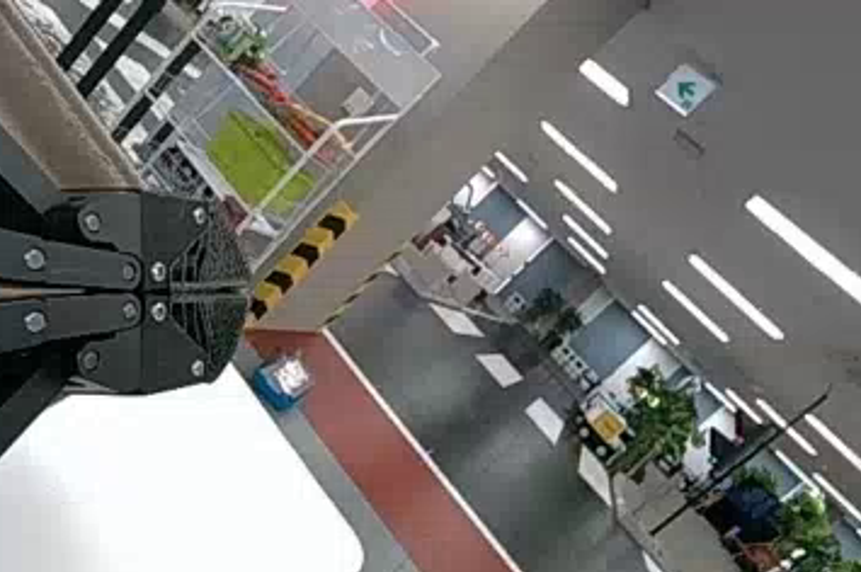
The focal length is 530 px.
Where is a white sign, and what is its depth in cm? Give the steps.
Location: (690, 88)
Edges: (669, 106), (700, 75)
Apparent size = √((700 - 669)² + (106 - 75)²) = 44 px
Real size ≈ 23.5 cm
Distance from the camera = focal length × real size / apparent size = 530 × 23.5 / 44 = 283.1 cm
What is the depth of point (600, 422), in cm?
855.1
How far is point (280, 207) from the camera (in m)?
1.896
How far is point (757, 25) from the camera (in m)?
2.381
